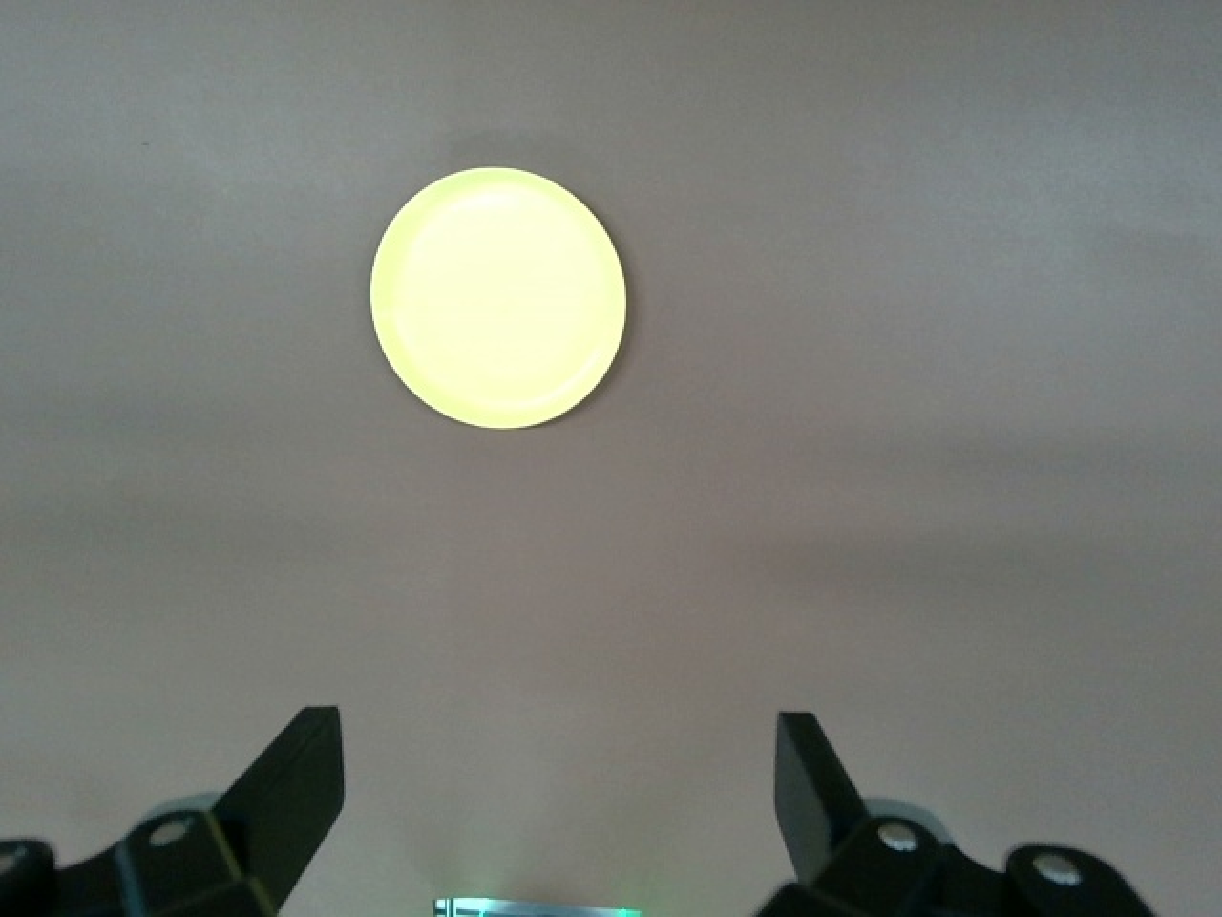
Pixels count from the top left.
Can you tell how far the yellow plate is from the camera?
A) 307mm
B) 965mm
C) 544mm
C)
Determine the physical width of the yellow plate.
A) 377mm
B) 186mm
B)
